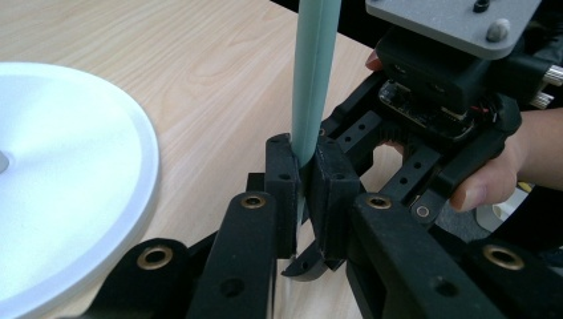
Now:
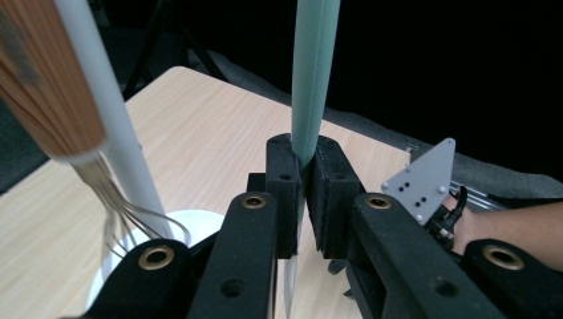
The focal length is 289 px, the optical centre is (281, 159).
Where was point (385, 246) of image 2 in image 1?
on the gripper
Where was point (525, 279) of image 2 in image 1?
on the gripper
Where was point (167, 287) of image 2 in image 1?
on the gripper
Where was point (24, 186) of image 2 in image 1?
out of view
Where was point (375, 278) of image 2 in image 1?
on the gripper
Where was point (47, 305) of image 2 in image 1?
out of view
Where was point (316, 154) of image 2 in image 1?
on the gripper
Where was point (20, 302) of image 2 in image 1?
out of view
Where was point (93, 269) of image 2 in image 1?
out of view
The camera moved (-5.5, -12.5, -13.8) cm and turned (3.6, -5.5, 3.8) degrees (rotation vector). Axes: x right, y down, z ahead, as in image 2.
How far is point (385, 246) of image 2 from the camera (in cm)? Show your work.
Match in image 1: it moves with the camera, so can't triangulate
Estimated depth ≈ 6.0 cm
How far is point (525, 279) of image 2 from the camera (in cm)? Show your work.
Match in image 1: it moves with the camera, so can't triangulate
Estimated depth ≈ 5.3 cm
